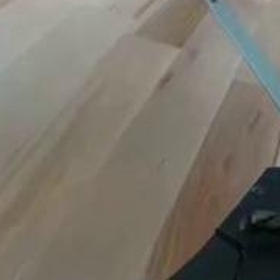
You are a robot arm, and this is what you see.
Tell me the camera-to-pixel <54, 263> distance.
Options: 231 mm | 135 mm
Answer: 231 mm
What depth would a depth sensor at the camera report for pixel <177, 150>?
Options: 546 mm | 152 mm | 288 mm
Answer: 288 mm
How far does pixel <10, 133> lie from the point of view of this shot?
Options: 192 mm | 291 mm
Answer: 291 mm
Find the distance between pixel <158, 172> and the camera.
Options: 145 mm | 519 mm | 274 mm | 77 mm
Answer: 274 mm
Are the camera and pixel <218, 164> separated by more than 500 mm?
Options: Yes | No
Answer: No
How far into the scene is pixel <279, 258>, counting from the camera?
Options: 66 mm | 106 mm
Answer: 66 mm
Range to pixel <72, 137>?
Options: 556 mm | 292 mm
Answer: 292 mm
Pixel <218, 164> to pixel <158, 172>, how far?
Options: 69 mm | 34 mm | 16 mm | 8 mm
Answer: 34 mm
